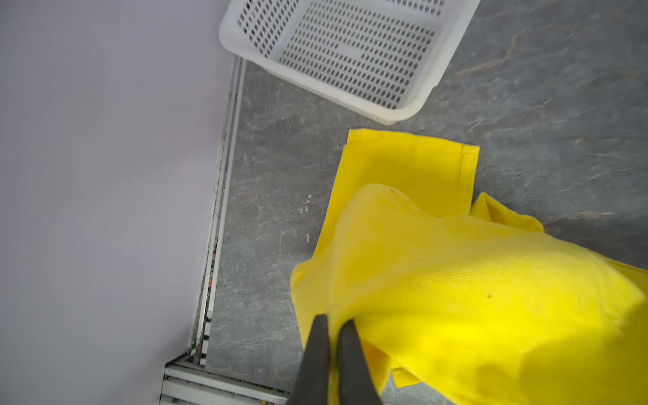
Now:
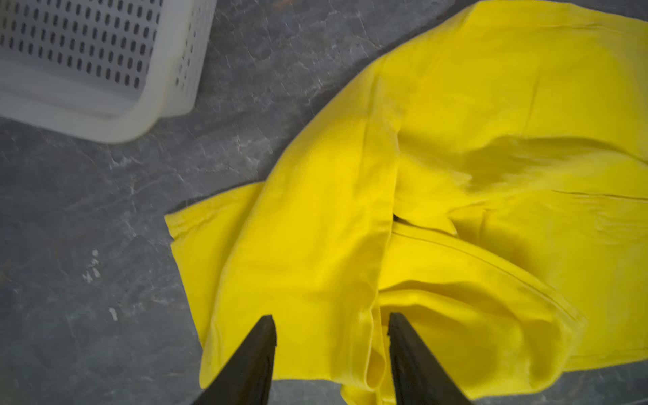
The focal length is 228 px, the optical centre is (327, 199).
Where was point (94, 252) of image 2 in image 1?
[309, 196]
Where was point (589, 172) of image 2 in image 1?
out of view
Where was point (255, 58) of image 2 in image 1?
[439, 100]
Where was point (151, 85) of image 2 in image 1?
[420, 96]
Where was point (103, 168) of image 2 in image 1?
[330, 149]
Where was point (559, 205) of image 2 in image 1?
out of view
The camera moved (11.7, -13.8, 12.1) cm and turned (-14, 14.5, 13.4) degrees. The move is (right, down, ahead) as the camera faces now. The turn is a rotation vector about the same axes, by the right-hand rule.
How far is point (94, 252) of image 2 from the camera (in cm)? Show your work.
Same point in image 1: (309, 196)
Lens distortion: small
Without the rotation = (309, 196) rotated by (14, -14.5, -13.4) degrees = (240, 149)
Shift in x = 240 - 94 = 146 px
Pixels from centre = 240 - 327 = -87 px
Depth = (focal length * move right - pixels from centre * move ahead) / shift = (228 * 11.7 - (-87) * 12.1) / 146 = (2667.6 - (-1052.7)) / 146 = 3720.3 / 146 = 25.5 cm
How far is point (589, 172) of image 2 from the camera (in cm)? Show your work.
Same point in image 1: out of view, so can't triangulate
Depth by eye: about 23.2 cm
